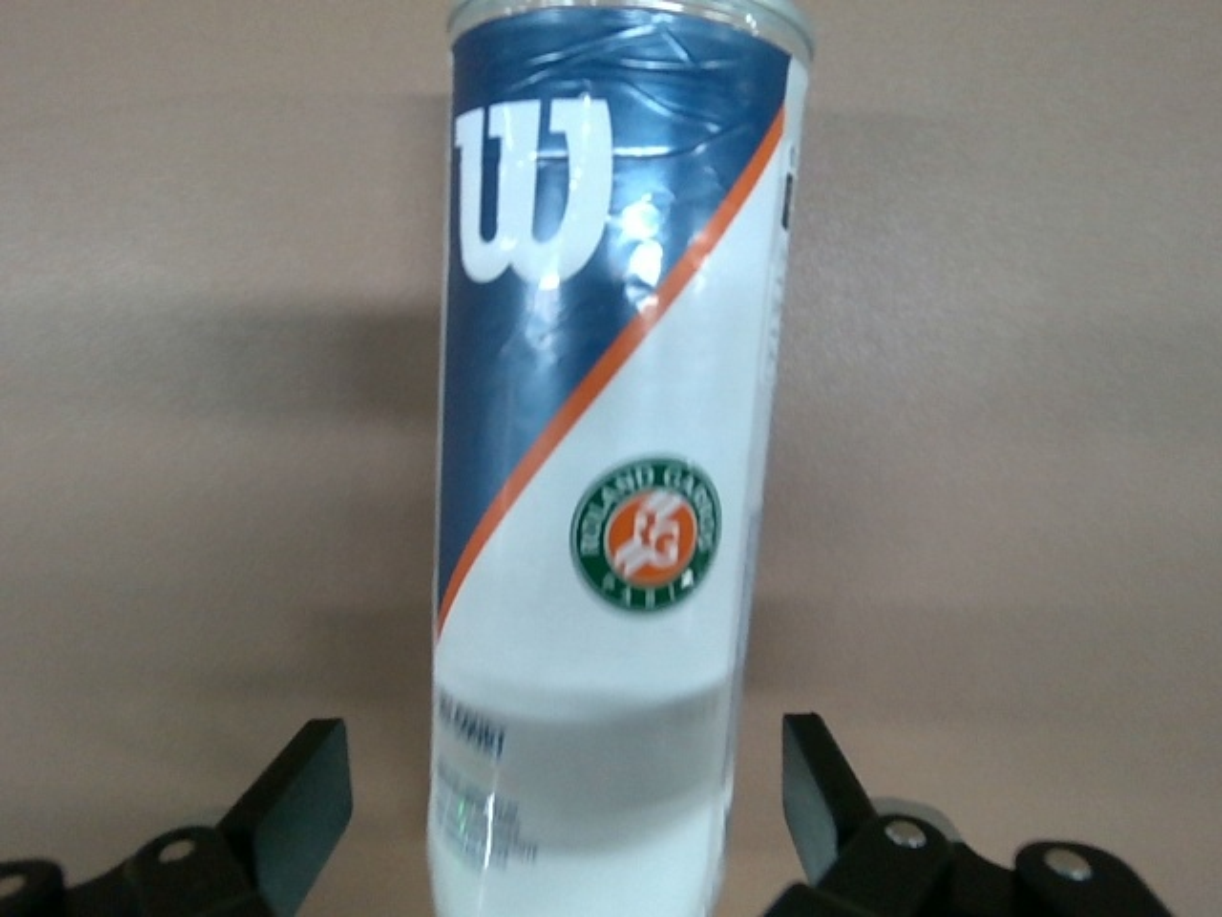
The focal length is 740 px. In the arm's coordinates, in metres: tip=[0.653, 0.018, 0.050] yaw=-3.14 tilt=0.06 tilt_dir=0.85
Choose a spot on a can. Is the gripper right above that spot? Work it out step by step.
Can: pixel (611, 480)
Where the gripper would land: (566, 730)
Gap right in the picture ≈ 0.012 m
Gap up in the picture ≈ 0.061 m
Picture right, in the arm's axes = (cos(yaw), sin(yaw)) = (cos(-3.14), sin(-3.14)) = (-1.000, -0.002)
Picture up, in the arm's axes = (-sin(yaw), cos(yaw)) = (0.002, -1.000)
Move = gap right * picture right + gap up * picture up = 0.012 * (-1.000, -0.002) + 0.061 * (0.002, -1.000) = (-0.012, -0.061) m
New position = tip + move = (0.653, 0.018) + (-0.012, -0.061) = (0.641, -0.043) m
Length of the move = sqrt((-0.012)^2 + (-0.061)^2) = 0.062 m
Lined up (within 0.02 m)? 0.062 >= 0.02, so no
